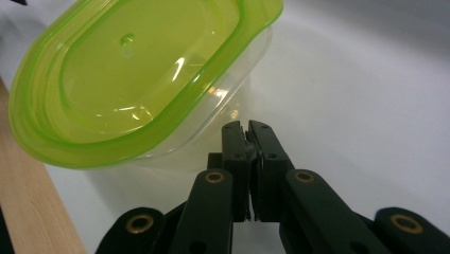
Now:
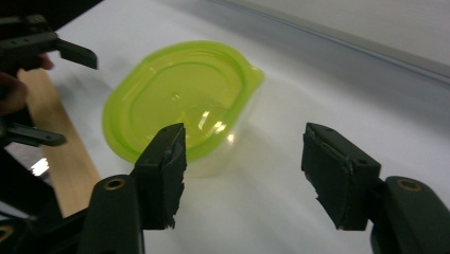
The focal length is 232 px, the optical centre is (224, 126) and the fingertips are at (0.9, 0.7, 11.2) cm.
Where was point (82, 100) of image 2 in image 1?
[13, 48]
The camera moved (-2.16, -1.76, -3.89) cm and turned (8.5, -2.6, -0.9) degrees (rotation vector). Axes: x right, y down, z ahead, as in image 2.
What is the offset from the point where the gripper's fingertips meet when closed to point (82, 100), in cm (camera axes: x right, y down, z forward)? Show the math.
In image 1: (13, 48)
Lens distortion: small
Without the rotation = (13, 48) rotated by (-8.5, 2.6, 0.9) degrees = (40, 84)
Disparity in x = 40 − 82 = -42 px
Pixels from centre = 40 − 224 = -184 px
Depth = (focal length × move right − pixels from centre × move ahead) / disparity = (232 × (-2.16) − (-184) × (-3.89)) / (-42) = (-501.12 − 715.76) / (-42) = -1216.88 / (-42) = 29.0 cm
Right of the camera ≈ -18.0 cm
Down from the camera ≈ -3.4 cm
From the fingertips = (right, down, depth) − fingertips = (-18.0, -3.4, 29.0) − (0.9, 0.7, 11.2) = (-18.9, -4.1, 17.8) cm
Between the fingers? no
